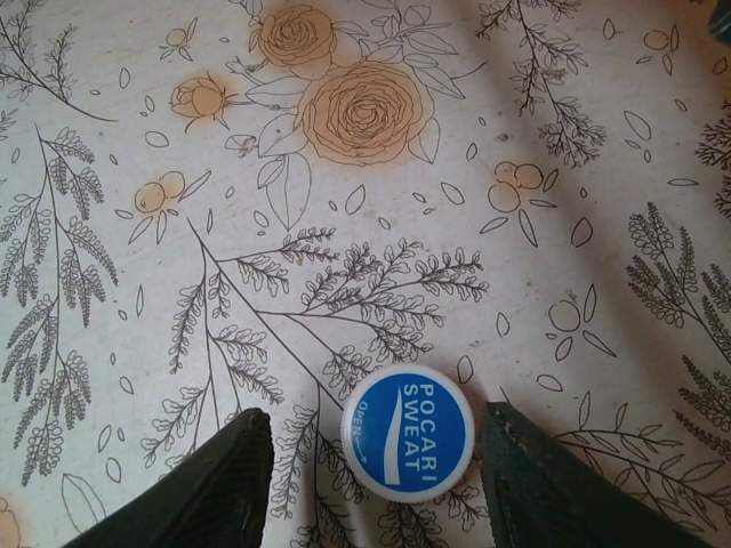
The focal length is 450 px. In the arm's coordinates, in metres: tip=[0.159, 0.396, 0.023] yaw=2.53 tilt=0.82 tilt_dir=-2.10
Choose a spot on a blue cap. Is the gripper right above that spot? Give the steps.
Blue cap: pixel (407, 434)
Spot straight below the gripper: (377, 427)
Offset right in the image ≈ 0.006 m
Offset up in the image ≈ -0.002 m
Image right, in the arm's axes = (cos(yaw), sin(yaw)) = (cos(2.53), sin(2.53)) = (-0.819, 0.574)
Image up, in the arm's axes = (-sin(yaw), cos(yaw)) = (-0.574, -0.819)
Move = offset right × image right + offset up × image up = 0.006 × (-0.819, 0.574) + (-0.002) × (-0.574, -0.819) = (-0.004, 0.005) m
New position = tip + move = (0.159, 0.396) + (-0.004, 0.005) = (0.155, 0.401) m
Length of the move = √((-0.004)² + 0.005²) = 0.006 m
Lined up (within 0.02 m)? 0.006 < 0.02, so yes
